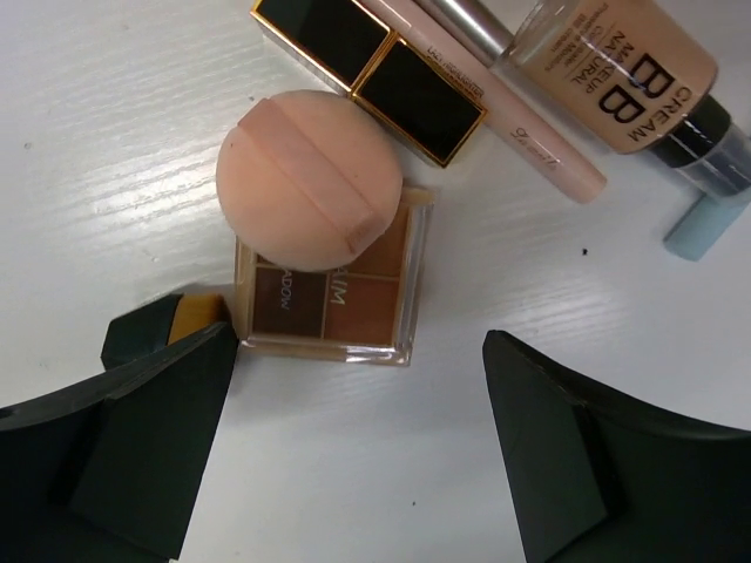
Gripper pointing at the black square compact seen at (360,58) with under 50 millimetres of offset from its axis?
Nope
Let me know the depth of the black square compact seen at (360,58).
136 millimetres from the camera.
Check the distance from my fingertips to the eyeshadow palette seen at (350,313).
23 millimetres, roughly.
